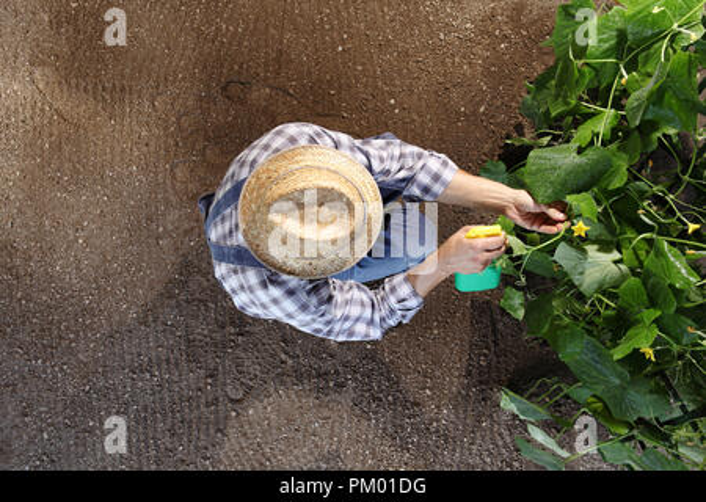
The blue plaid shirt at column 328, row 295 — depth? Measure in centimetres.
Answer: 178.3
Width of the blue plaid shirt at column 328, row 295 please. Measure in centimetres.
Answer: 52.1
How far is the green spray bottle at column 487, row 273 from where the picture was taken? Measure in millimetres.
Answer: 2118
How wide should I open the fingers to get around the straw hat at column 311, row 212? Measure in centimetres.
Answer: 29.7
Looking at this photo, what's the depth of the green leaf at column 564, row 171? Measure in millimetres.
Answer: 1805
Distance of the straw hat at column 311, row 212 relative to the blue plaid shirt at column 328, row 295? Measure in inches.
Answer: 14.3
